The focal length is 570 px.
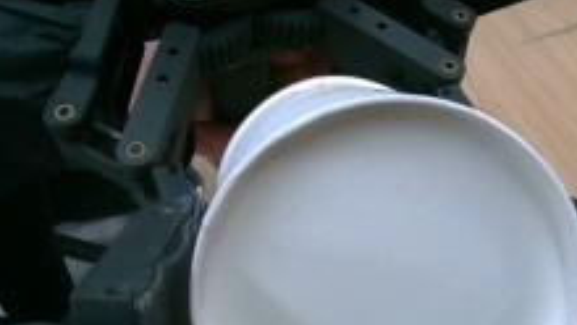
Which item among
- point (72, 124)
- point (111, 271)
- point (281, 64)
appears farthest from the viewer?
point (281, 64)

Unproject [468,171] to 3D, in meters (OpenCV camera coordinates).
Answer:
(0.025, 0.001, 0.078)

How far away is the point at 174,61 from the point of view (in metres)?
0.169

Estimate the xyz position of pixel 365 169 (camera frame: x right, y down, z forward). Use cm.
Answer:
(1.1, 0.1, 7.8)

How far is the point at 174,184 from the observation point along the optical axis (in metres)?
0.145

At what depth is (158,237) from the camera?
8.3 cm

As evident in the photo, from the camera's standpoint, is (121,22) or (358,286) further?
(121,22)

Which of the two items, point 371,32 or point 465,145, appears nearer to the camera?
point 465,145

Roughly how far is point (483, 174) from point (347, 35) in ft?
0.359

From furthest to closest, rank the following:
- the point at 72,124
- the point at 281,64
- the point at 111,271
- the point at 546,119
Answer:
1. the point at 546,119
2. the point at 281,64
3. the point at 72,124
4. the point at 111,271

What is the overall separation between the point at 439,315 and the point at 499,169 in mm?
22

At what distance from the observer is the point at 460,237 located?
3.10 inches

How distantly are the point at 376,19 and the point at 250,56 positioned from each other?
42 millimetres

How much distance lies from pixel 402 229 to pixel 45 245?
433 millimetres

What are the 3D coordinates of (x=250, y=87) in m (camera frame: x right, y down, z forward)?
(-0.013, -0.027, 0.211)

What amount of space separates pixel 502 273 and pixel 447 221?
1.1 cm

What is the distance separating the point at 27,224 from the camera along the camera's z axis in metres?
0.442

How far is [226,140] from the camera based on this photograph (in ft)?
0.721

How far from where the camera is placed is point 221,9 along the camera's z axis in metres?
0.177

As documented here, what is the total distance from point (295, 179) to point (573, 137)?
31.6 centimetres

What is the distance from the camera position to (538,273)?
78 millimetres

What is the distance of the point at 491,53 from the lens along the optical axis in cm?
45.1

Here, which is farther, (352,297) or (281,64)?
(281,64)
